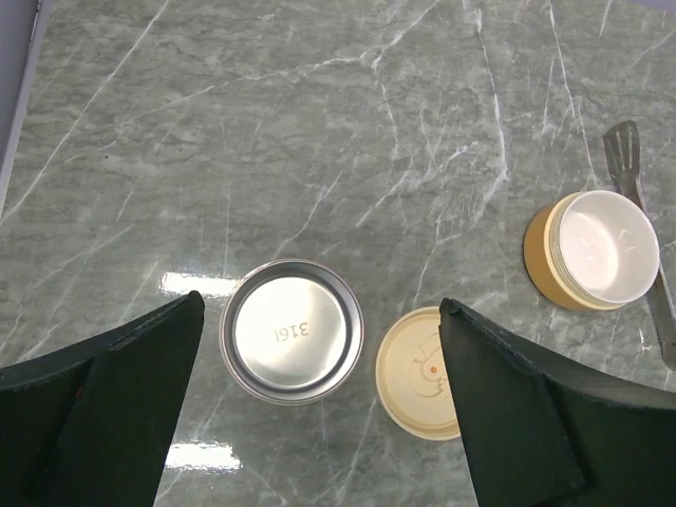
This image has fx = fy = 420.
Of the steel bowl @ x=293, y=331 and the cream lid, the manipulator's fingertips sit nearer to the steel bowl.
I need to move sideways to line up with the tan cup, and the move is 275 millimetres right.
